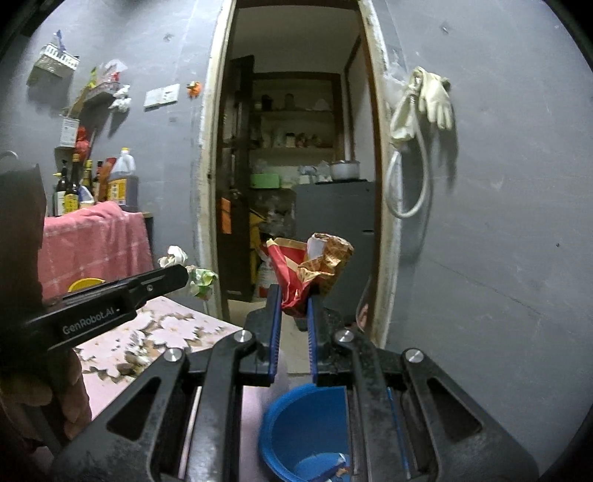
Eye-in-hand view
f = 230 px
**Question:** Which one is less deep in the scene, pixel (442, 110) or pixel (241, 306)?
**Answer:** Pixel (442, 110).

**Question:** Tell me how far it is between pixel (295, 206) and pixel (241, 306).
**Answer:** 0.914 m.

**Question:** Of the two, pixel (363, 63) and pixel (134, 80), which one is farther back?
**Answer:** Pixel (363, 63).

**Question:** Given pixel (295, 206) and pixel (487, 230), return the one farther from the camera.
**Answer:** Pixel (295, 206).

